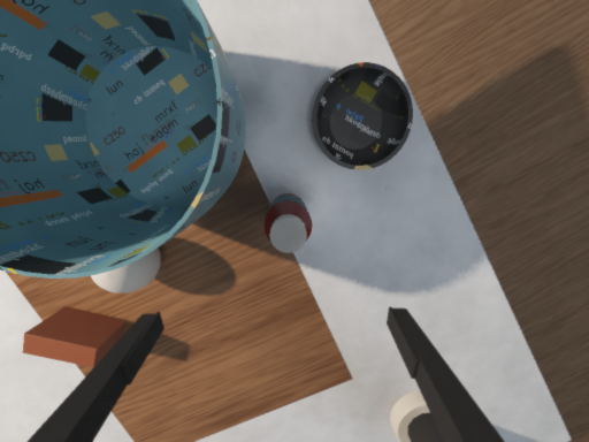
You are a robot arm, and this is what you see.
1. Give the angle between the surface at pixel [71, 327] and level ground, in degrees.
90
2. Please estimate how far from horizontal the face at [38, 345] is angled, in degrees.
0
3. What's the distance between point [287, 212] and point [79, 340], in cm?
28.0
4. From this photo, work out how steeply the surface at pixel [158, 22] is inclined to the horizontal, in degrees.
81
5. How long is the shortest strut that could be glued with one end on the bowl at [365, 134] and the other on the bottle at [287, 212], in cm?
5.4
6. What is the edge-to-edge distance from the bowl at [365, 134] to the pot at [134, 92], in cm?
6.8
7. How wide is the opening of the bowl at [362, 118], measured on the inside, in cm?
9.5
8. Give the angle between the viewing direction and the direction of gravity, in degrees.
13
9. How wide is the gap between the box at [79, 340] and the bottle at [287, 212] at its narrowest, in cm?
23.2
